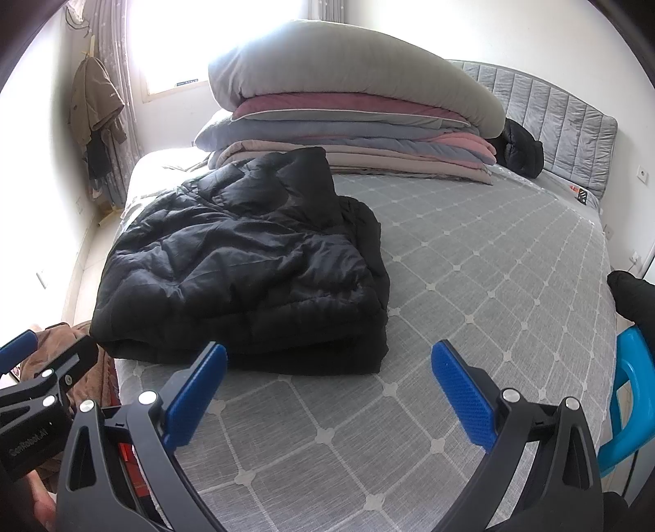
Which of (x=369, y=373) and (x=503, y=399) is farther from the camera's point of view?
(x=369, y=373)

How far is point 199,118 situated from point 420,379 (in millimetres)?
2303

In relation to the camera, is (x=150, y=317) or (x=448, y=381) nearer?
(x=448, y=381)

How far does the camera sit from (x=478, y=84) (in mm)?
526

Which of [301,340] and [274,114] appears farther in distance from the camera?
[274,114]

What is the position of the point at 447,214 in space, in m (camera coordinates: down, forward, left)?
(-0.135, 0.506, -0.260)

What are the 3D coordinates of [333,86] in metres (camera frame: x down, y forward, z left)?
(-0.465, 0.494, -0.008)

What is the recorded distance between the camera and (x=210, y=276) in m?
0.18

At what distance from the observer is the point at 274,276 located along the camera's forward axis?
0.594 ft

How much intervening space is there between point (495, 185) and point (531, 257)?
41.5 centimetres

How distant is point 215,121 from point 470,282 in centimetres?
73.2

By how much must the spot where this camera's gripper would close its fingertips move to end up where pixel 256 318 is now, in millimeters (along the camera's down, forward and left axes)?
(-4, 51, 56)

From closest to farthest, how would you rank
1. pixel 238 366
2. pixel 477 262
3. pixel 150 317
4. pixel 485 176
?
pixel 150 317 < pixel 238 366 < pixel 477 262 < pixel 485 176

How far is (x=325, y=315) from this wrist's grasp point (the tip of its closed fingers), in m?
0.05

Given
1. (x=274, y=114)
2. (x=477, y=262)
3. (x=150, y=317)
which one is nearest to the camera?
(x=150, y=317)

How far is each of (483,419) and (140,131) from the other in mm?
2329

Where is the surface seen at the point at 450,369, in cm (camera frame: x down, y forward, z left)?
(4.0, 9.4, -5.1)

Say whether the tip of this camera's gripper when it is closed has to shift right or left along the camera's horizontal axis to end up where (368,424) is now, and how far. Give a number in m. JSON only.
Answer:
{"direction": "right", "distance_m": 0.032}

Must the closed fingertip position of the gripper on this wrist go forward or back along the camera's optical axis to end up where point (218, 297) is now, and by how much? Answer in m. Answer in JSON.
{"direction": "forward", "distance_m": 0.044}

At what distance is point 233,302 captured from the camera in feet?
0.58

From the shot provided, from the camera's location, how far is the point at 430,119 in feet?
1.96

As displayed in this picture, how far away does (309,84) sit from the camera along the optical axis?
0.48 m

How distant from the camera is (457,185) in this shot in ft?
2.11

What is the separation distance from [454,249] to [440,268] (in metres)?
0.07

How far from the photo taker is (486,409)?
6.3cm

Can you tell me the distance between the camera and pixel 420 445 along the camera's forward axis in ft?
0.57

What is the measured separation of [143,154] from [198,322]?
215.9cm
